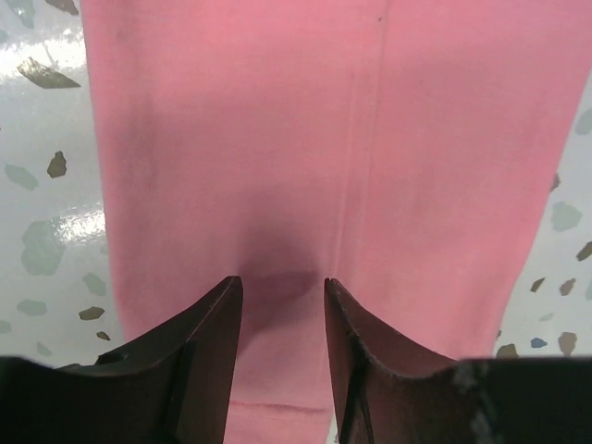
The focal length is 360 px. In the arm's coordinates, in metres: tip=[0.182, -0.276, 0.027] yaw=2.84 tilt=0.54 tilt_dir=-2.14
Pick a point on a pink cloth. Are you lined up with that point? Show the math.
Pink cloth: at (371, 143)
Spot straight below the gripper: (278, 268)
Gap right in the picture ≈ 0.040 m
Gap up in the picture ≈ 0.054 m
Picture right, in the arm's axes = (cos(yaw), sin(yaw)) = (cos(2.84), sin(2.84)) = (-0.955, 0.297)
Picture up, in the arm's axes = (-sin(yaw), cos(yaw)) = (-0.297, -0.955)
Move = gap right · picture right + gap up · picture up = 0.040 · (-0.955, 0.297) + 0.054 · (-0.297, -0.955) = (-0.054, -0.040) m
Goal = tip + move = (0.182, -0.276) + (-0.054, -0.040) = (0.128, -0.316) m
Length of the move = √((-0.054)² + (-0.040)²) = 0.067 m
Lined up (within 0.02 m)? 0.067 ≥ 0.02, so no
